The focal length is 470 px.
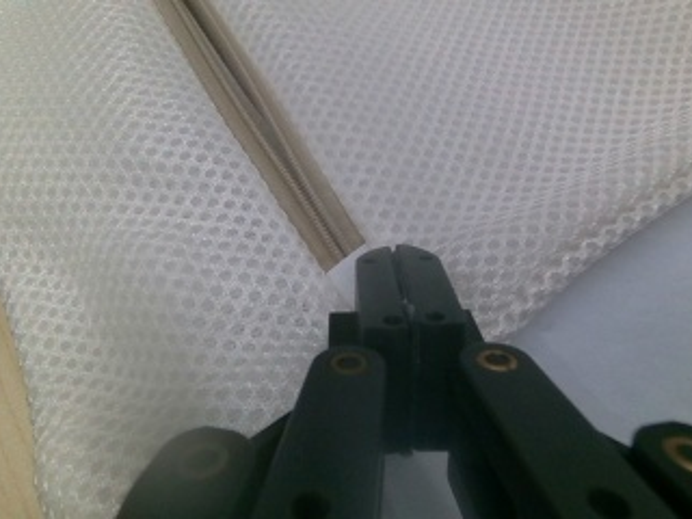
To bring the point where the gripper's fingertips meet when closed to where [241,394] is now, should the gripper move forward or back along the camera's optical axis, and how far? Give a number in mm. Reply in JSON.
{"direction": "back", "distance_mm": 30}

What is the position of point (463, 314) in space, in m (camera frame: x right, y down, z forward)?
(0.019, 0.009, 0.075)

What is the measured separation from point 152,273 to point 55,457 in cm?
3.4

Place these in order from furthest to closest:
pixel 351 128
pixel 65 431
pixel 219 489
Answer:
pixel 351 128, pixel 65 431, pixel 219 489

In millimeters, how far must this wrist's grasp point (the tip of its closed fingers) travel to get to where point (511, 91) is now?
65

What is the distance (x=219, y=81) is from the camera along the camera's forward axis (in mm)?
127

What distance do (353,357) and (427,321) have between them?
0.53 inches

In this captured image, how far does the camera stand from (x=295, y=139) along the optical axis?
11.5cm

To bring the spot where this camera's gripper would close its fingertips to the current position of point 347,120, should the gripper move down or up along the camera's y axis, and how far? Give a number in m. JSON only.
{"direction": "up", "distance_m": 0.042}

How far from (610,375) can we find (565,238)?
0.122ft

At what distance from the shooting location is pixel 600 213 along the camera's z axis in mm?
99

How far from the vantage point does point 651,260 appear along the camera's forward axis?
98mm

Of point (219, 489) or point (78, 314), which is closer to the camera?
point (219, 489)

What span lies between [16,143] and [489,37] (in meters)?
0.131

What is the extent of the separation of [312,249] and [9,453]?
0.094 meters

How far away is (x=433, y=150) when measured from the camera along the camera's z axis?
114 millimetres

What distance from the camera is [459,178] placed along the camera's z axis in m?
0.109

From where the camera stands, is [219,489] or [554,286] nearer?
[219,489]

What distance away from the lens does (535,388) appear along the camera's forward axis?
0.204ft

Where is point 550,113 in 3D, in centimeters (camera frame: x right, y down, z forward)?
(5.4, -3.9, 12.3)

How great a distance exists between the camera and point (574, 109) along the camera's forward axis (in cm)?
12.4

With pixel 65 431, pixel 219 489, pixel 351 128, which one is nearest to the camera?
pixel 219 489

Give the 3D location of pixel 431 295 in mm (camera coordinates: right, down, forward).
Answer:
(15, 6, 80)

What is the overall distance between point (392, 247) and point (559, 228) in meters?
0.035

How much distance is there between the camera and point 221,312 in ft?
0.286

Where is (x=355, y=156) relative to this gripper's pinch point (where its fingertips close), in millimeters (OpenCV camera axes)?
(-8, -31, 0)

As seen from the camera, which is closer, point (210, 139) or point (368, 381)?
point (368, 381)
